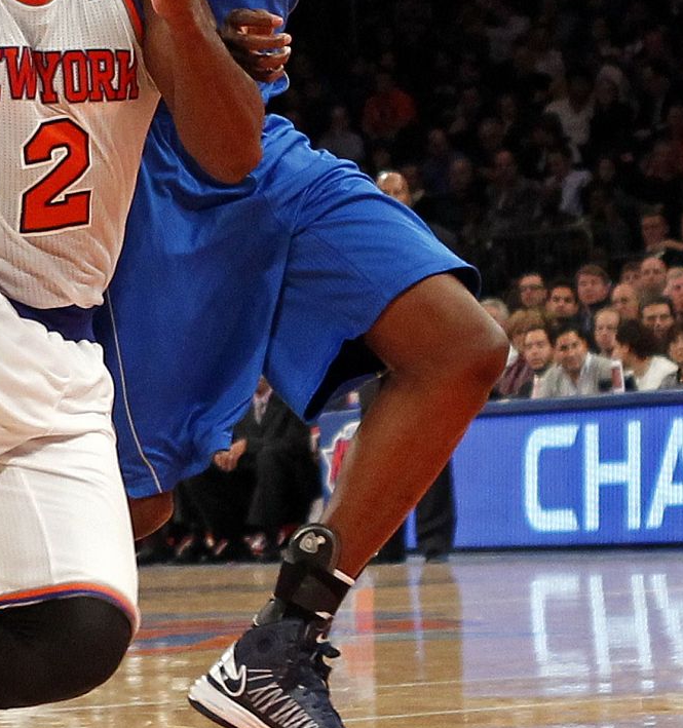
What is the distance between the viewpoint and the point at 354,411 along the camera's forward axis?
580 inches

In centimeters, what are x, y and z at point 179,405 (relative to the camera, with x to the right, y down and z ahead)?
(-32, 8, 468)

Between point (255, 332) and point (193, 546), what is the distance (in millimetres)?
11185

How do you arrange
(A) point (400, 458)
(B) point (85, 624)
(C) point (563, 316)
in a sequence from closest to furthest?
1. (B) point (85, 624)
2. (A) point (400, 458)
3. (C) point (563, 316)

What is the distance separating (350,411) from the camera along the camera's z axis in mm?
14829

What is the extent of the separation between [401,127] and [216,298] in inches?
549

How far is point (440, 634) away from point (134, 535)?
13.9ft

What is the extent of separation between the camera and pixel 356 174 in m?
4.73

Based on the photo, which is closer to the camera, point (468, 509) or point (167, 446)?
point (167, 446)

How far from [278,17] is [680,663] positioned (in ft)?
10.8

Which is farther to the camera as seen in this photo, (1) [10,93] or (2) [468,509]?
(2) [468,509]

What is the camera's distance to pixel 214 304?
15.3 feet

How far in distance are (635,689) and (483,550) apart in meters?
7.64

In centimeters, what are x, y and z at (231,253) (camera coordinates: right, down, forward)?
(-21, -22, 465)

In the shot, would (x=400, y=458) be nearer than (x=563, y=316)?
Yes

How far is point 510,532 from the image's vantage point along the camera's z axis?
1374 centimetres

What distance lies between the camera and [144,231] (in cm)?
464

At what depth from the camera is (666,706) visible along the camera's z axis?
583cm

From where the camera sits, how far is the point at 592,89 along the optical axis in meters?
17.8

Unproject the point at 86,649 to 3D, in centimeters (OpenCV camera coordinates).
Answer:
(-41, 46, 388)

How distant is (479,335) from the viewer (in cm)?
454

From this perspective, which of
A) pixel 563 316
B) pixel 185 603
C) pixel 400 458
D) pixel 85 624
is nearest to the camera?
pixel 85 624

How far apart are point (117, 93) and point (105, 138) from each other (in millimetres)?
80
